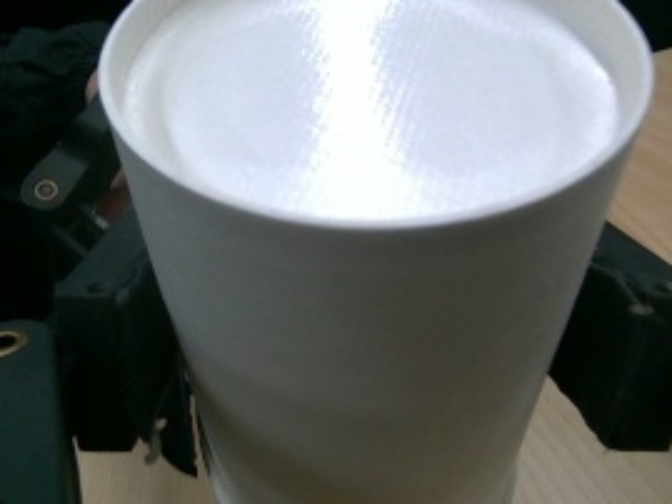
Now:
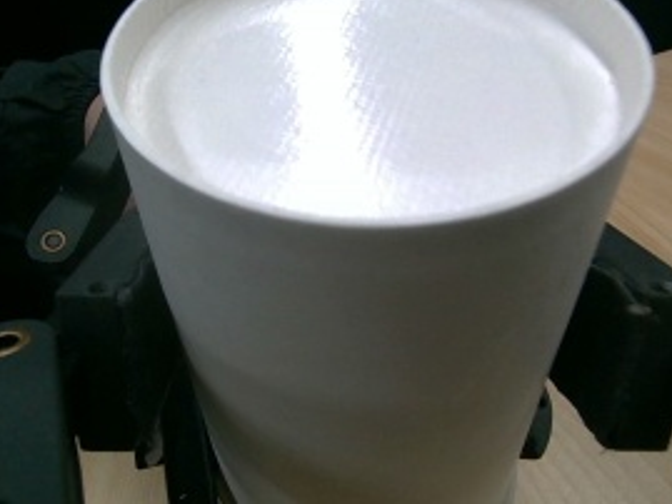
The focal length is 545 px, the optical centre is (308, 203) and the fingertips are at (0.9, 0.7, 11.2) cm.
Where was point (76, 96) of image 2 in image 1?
[79, 63]
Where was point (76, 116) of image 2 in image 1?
[78, 81]
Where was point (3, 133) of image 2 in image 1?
[8, 97]
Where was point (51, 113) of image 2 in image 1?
[54, 78]
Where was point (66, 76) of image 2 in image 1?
[70, 44]
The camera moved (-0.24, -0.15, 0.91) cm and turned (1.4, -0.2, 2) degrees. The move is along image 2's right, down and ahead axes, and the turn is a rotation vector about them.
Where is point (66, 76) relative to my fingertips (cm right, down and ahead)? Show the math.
Same point in image 1: (70, 44)
Lens distortion: small
Corrected for the turn = (70, 44) rotated by (-1.4, 0.2, -2) degrees = (69, 67)
Parallax in y = 67 - 76 = -9 px, too small to triangulate
Estimated depth ~ 27.4 cm
Right of the camera ~ -12.3 cm
Down from the camera ~ -6.5 cm
From the fingertips = (right, down, depth) - fingertips = (-12.3, -6.5, 27.4) - (0.9, 0.7, 11.2) = (-13.2, -7.2, 16.2) cm
Would closing now pinch that exact spot? no
